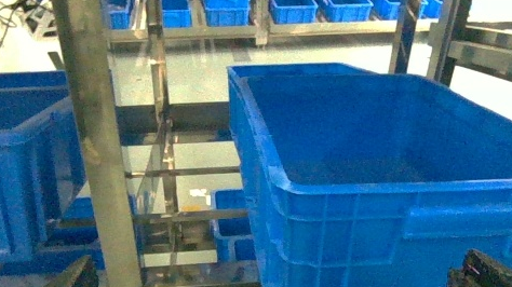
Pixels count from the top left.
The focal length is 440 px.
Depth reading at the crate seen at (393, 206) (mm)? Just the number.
362
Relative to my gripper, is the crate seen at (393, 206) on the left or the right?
right
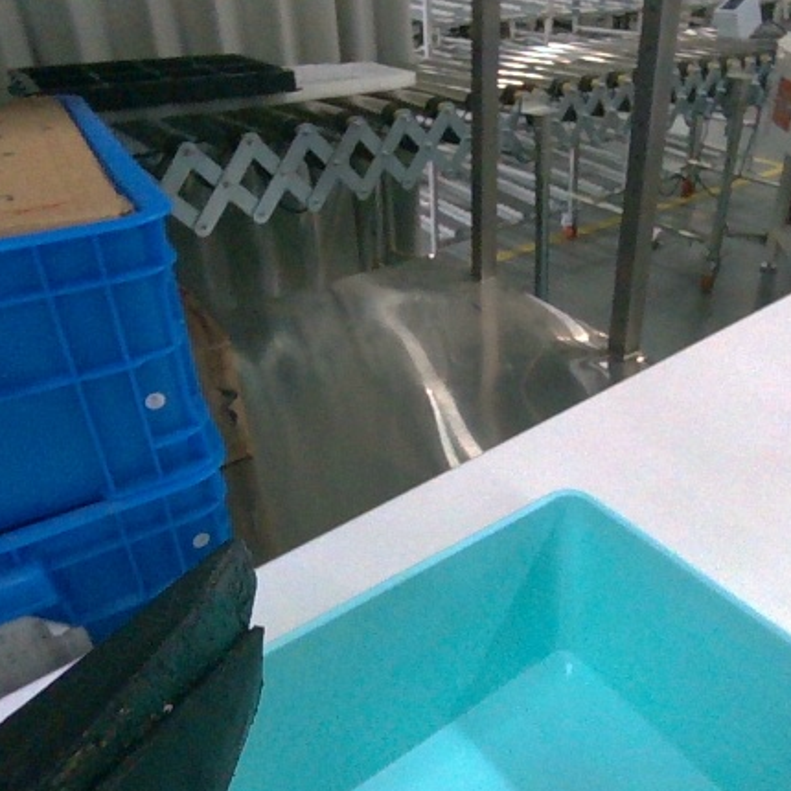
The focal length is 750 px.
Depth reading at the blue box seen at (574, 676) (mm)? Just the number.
378
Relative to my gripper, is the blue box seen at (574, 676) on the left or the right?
right
